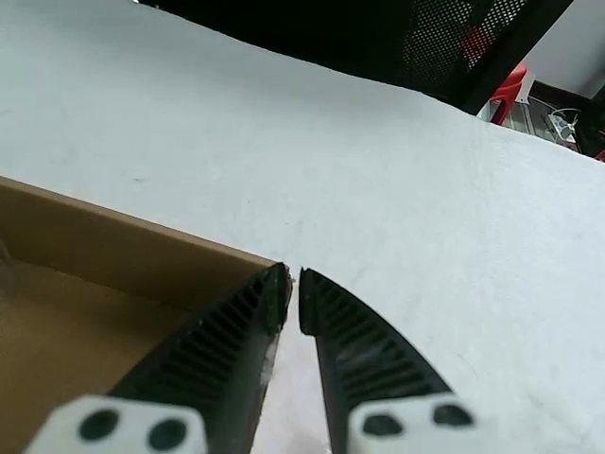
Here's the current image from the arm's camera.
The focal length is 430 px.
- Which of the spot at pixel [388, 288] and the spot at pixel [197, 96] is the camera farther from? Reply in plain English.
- Between the spot at pixel [388, 288] and the spot at pixel [197, 96], the greater distance from the camera belongs to the spot at pixel [197, 96].
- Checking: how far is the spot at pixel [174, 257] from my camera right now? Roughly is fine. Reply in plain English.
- Along the camera's viewing axis, the spot at pixel [174, 257] is 16 centimeters out.
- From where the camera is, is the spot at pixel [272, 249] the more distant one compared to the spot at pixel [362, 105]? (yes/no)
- no
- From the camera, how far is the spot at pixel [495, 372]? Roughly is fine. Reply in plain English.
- The depth of the spot at pixel [495, 372] is 22 centimeters.
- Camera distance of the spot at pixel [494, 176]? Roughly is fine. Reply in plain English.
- The camera is separated from the spot at pixel [494, 176] by 33 centimeters.
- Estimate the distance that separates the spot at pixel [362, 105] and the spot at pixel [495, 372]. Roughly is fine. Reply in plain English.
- Measured in 3D, the distance from the spot at pixel [362, 105] to the spot at pixel [495, 372] is 22 centimeters.
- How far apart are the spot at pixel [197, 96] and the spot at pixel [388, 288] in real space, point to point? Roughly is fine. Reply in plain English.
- distance from the spot at pixel [197, 96] to the spot at pixel [388, 288] is roughly 19 centimeters
